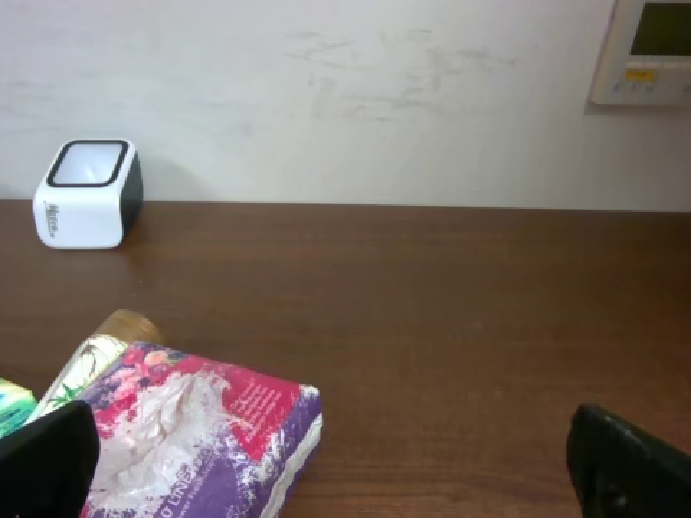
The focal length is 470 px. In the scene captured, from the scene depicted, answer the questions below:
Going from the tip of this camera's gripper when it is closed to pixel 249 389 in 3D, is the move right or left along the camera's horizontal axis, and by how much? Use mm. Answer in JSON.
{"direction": "left", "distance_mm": 49}

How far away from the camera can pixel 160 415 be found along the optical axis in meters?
0.236

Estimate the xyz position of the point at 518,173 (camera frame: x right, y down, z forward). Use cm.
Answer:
(23.0, -11.4, 62.8)

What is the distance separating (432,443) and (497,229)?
1.156ft

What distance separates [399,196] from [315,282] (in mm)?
229

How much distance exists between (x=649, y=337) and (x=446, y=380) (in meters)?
0.198

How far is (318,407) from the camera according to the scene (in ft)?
0.890

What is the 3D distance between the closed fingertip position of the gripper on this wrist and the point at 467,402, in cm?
26.4

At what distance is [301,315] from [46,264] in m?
0.280

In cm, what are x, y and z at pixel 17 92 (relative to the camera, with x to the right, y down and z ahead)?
(-39.6, -20.1, 54.4)

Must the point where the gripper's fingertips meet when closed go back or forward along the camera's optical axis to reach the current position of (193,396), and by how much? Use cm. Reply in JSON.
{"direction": "forward", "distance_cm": 14.9}

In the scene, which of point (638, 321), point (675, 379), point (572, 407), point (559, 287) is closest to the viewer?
point (572, 407)

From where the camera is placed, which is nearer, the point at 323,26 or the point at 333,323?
the point at 333,323

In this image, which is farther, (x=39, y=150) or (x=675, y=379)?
(x=39, y=150)

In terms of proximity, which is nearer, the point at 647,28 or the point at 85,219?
the point at 85,219

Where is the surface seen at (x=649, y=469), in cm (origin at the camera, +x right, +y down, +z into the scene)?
(4.7, 3.2, 7.3)

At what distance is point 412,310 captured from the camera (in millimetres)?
430

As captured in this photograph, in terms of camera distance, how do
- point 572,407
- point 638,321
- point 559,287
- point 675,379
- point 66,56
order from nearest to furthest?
point 572,407, point 675,379, point 638,321, point 559,287, point 66,56

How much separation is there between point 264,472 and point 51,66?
1.802ft

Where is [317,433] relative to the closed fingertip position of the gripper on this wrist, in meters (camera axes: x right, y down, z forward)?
(-0.013, 0.069, 0.180)

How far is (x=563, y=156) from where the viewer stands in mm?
620

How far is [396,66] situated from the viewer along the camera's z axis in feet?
1.822

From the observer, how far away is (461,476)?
282 mm

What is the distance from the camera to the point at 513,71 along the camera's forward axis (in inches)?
22.29

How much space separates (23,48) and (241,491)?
22.52 inches

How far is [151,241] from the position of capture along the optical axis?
0.523m

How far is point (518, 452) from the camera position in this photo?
0.300 metres
